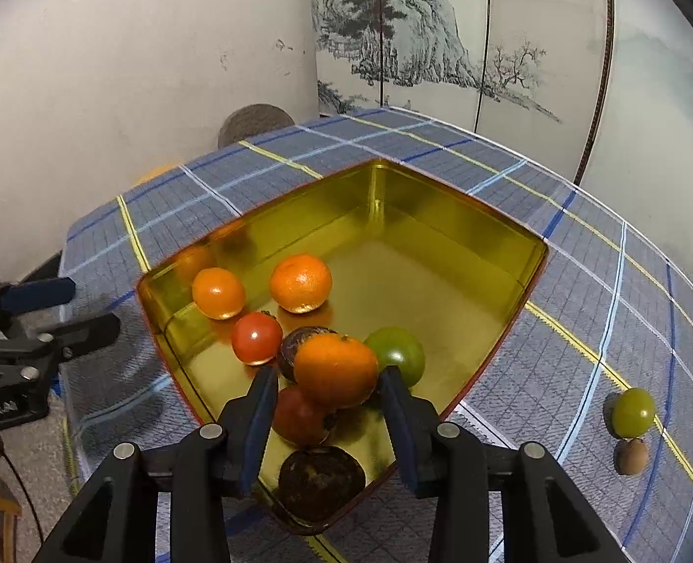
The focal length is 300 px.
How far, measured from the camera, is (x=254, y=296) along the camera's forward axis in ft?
0.70

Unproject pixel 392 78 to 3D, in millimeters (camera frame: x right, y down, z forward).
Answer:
(218, -908, 1117)

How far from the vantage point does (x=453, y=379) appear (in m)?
0.17

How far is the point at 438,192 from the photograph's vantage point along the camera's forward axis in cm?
24.3

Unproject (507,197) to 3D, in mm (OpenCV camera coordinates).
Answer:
(201, -106, 328)

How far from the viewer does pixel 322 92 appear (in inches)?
59.25

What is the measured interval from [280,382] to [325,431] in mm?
46

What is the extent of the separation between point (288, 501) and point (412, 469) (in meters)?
0.08

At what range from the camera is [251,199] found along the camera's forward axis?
0.31 m

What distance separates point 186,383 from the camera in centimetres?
14.0

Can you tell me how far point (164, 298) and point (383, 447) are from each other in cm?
16.9

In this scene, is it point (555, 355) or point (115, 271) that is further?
point (115, 271)

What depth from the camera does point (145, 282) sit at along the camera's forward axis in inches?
6.33

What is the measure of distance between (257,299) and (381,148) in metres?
0.31

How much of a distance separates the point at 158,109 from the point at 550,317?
1634 millimetres

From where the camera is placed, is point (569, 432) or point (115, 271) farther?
point (115, 271)

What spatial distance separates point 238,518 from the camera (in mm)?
110

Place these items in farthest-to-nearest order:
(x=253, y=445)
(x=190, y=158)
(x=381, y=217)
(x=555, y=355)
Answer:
(x=190, y=158)
(x=381, y=217)
(x=555, y=355)
(x=253, y=445)

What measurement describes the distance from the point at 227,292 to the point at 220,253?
3.7cm

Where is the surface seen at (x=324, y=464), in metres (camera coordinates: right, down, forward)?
(-0.008, 0.079, 0.112)

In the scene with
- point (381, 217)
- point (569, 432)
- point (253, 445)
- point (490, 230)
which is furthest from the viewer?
point (381, 217)

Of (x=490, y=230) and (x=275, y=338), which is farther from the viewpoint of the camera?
(x=490, y=230)

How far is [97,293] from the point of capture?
0.21m
